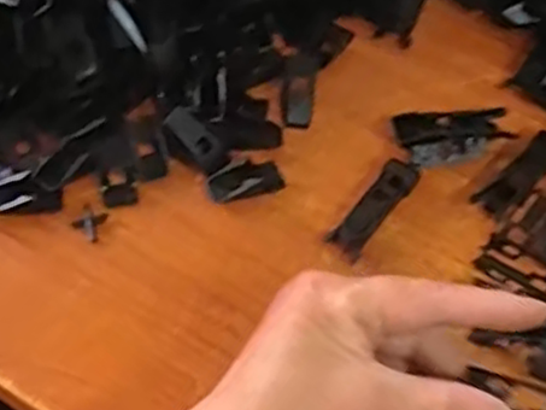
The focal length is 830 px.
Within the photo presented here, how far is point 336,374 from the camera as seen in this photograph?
1.028ft

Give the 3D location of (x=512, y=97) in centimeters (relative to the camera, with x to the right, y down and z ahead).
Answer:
(13.9, -6.3, 49.7)

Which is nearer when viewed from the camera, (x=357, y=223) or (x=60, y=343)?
(x=60, y=343)

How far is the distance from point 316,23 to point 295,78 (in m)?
0.05

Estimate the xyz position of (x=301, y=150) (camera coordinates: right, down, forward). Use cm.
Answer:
(1.6, -3.0, 46.0)

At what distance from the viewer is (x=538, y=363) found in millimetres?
400

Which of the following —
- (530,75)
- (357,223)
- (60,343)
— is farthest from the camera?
(530,75)

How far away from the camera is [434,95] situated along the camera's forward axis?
495mm

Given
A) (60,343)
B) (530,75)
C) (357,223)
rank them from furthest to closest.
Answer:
(530,75) > (357,223) > (60,343)

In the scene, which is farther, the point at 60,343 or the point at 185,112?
the point at 185,112

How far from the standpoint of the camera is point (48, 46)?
444 millimetres

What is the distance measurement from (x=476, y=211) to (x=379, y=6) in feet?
0.50

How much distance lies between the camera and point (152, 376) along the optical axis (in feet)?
1.25

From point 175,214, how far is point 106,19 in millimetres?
113

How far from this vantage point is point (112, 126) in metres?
0.45

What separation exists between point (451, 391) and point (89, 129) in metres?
0.23

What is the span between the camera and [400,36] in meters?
0.52

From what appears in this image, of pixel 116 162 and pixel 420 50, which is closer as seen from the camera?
pixel 116 162

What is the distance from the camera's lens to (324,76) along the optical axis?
1.606 ft

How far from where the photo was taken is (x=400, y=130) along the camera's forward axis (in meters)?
0.47

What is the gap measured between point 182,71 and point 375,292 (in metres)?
0.19

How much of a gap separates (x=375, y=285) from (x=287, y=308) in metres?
0.04

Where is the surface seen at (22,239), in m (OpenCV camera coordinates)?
(-0.128, 0.018, 0.416)
